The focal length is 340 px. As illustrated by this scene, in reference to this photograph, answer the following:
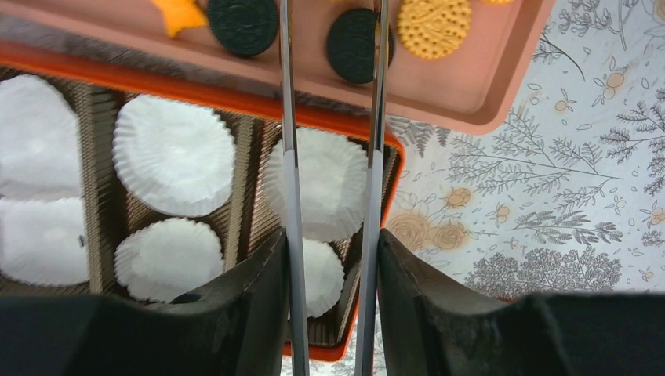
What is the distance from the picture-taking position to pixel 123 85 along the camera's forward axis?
20.0 centimetres

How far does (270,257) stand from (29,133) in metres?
0.278

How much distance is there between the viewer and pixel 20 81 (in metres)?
0.243

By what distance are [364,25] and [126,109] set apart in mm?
179

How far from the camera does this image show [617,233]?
1.030 ft

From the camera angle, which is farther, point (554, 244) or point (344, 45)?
point (554, 244)

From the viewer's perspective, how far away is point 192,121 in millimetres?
257

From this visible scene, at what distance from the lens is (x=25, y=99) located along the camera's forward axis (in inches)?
9.79

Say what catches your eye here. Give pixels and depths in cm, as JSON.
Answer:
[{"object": "black cookie", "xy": [353, 45], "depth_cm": 22.0}, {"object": "box", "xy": [157, 82], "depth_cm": 21.8}]

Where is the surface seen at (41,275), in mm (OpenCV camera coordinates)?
(-260, 74, 296)

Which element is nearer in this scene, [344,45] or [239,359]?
[239,359]

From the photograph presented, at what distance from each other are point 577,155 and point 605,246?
10.4 centimetres

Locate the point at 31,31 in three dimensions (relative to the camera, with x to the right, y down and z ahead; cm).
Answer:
(-21.7, -11.4, 24.0)

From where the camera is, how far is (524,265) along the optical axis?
0.326m

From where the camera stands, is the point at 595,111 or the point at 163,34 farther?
the point at 595,111

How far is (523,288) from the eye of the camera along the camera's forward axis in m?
0.337

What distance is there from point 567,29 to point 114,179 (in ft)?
1.170

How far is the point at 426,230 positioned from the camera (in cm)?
31.0
